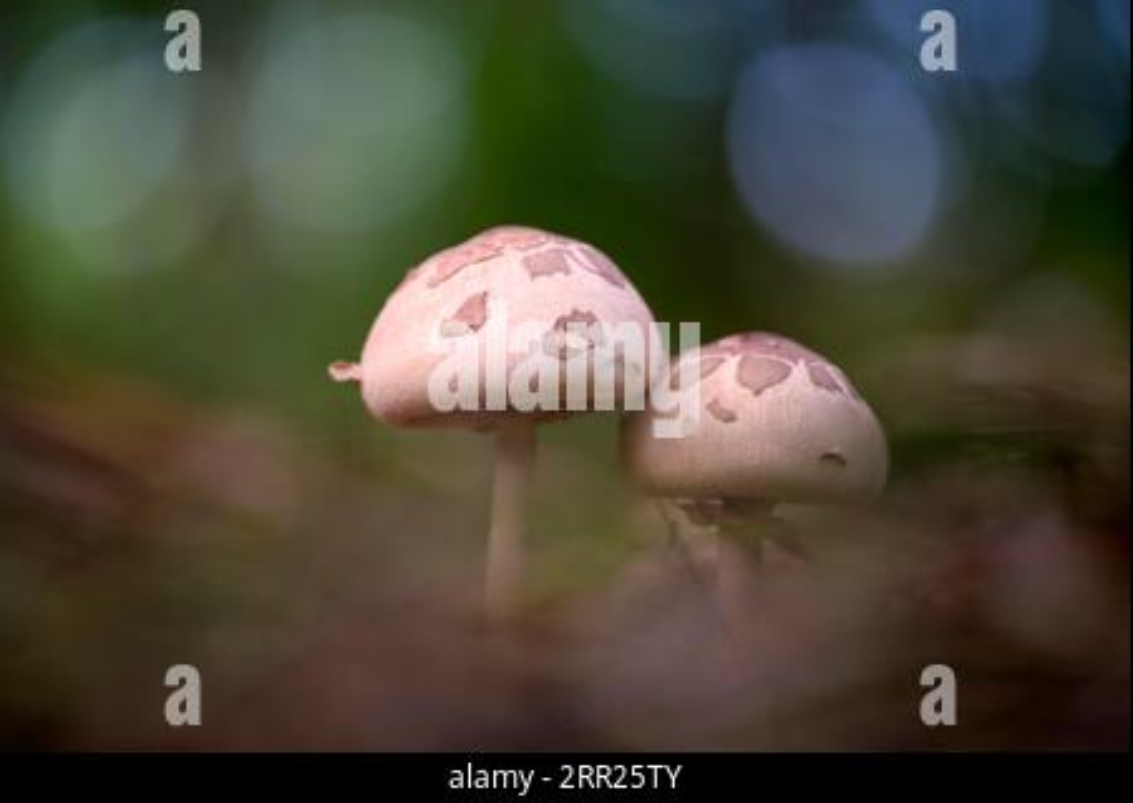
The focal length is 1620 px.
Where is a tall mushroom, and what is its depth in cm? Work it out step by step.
Location: (537, 358)
Opposite edges: (487, 610), (547, 232)
Apparent size = √((547 - 487)² + (610 - 232)²) = 383 px
Physical size ≈ 7.7 cm
Distance = focal length · physical size / apparent size = 1620 · 7.7 / 383 = 32.6 cm
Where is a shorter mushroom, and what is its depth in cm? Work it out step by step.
Location: (756, 444)
Opposite edges: (630, 471), (874, 416)
Apparent size = √((874 - 630)² + (471 - 416)²) = 250 px
Physical size ≈ 5.2 cm
Distance = focal length · physical size / apparent size = 1620 · 5.2 / 250 = 33.7 cm
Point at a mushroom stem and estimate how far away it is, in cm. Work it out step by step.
Location: (509, 517)
Opposite edges: (499, 620), (519, 419)
Apparent size = √((519 - 499)² + (620 - 419)²) = 202 px
Physical size ≈ 4.4 cm
Distance = focal length · physical size / apparent size = 1620 · 4.4 / 202 = 35.3 cm
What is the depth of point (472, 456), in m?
0.373
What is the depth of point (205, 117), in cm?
36.5
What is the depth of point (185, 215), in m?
0.364
